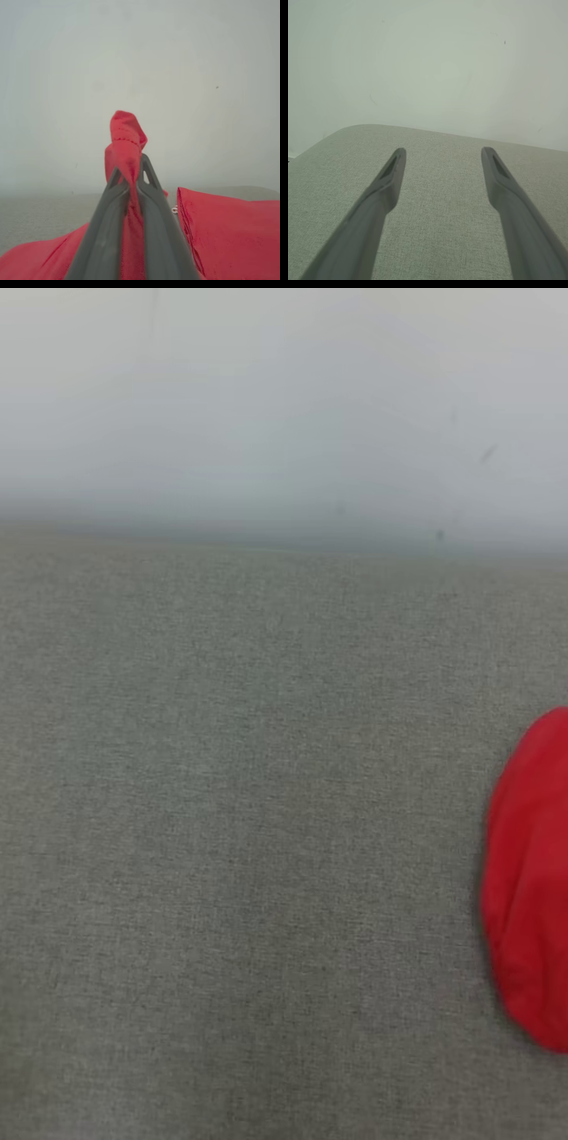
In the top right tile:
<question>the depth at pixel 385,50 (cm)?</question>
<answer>Around 60.2 cm.</answer>
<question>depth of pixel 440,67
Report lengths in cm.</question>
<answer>Around 59.2 cm.</answer>
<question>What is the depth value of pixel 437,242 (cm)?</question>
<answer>Around 21.6 cm.</answer>
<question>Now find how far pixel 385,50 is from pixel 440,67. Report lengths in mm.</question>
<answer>Around 180 mm.</answer>
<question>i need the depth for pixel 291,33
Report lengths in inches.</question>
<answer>Around 24.8 in.</answer>
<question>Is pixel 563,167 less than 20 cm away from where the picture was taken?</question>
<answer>No.</answer>
